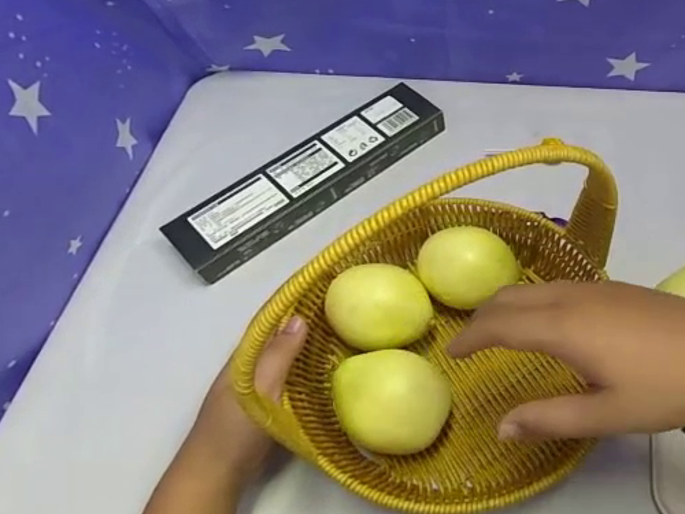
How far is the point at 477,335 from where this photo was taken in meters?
0.343

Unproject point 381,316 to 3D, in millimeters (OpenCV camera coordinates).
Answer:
(31, 49, 507)

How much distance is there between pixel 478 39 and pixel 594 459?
44.8cm

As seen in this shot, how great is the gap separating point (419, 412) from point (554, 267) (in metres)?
0.174

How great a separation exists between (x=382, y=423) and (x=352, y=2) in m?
0.440

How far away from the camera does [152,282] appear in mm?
635

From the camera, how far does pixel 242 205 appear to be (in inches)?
24.74

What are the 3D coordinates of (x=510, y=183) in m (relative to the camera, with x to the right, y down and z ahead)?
(0.166, -0.079, 0.635)

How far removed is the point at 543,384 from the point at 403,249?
16.6cm

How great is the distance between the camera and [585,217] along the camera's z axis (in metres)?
0.434

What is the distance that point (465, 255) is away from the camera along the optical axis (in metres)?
0.515

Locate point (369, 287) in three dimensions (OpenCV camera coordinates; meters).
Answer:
(0.021, 0.025, 0.513)

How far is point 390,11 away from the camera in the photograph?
24.84 inches

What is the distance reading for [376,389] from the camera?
46.2 cm

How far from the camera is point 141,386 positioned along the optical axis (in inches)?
23.08

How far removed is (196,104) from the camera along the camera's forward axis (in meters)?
0.767
